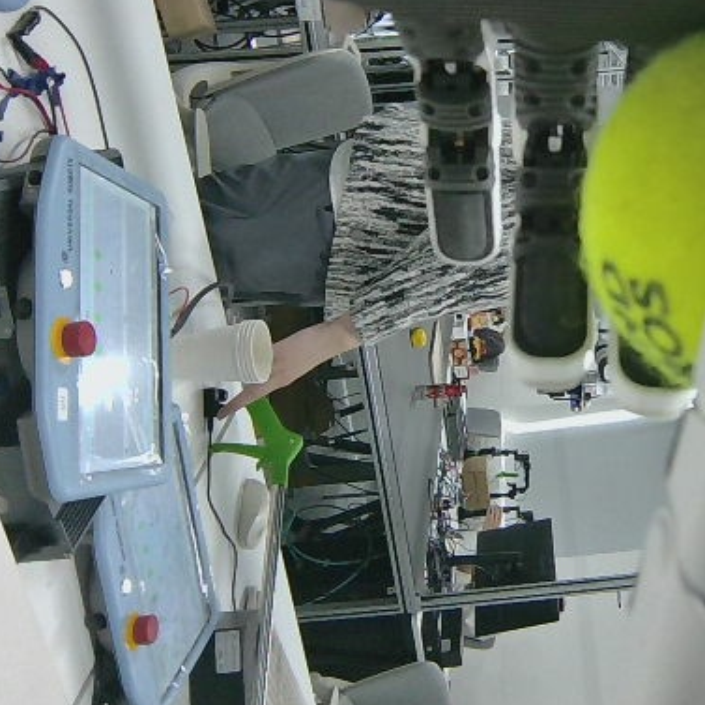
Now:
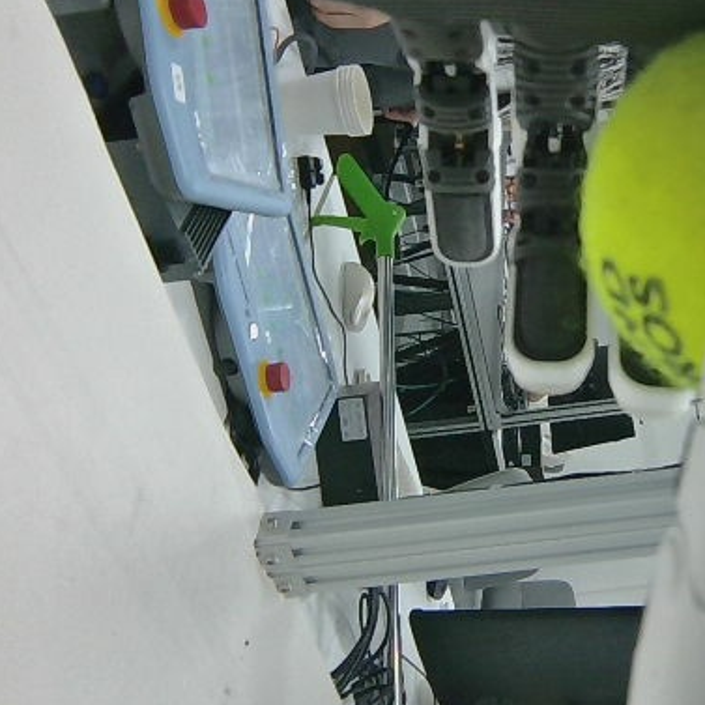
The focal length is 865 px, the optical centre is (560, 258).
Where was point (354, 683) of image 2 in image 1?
out of view
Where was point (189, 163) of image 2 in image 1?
[65, 471]
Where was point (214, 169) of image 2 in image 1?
[89, 468]
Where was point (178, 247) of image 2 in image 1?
[52, 531]
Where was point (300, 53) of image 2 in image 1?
[217, 294]
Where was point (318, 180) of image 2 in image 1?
[221, 409]
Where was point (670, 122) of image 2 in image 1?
moved
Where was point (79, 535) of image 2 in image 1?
out of view
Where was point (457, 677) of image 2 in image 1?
out of view
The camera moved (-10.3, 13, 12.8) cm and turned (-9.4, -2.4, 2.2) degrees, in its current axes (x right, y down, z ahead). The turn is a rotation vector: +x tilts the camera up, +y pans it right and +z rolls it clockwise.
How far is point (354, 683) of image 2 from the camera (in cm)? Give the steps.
Same point in image 1: out of view, so can't triangulate
Depth by eye ≈ 85.1 cm
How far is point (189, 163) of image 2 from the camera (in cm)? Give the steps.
Same point in image 1: (65, 471)
Lens distortion: small
Without the rotation = (65, 471) rotated by (9.4, 2.4, -2.2) degrees = (130, 339)
Disparity in y = 339 - 163 = 176 px
Pixels from centre = 339 - 258 = 81 px
Depth = (focal length * move down - pixels from centre * move ahead) / disparity = (865 * 13 - 81 * 12.8) / 176 = (11245 - 1036.8) / 176 = 10208.2 / 176 = 58.0 cm
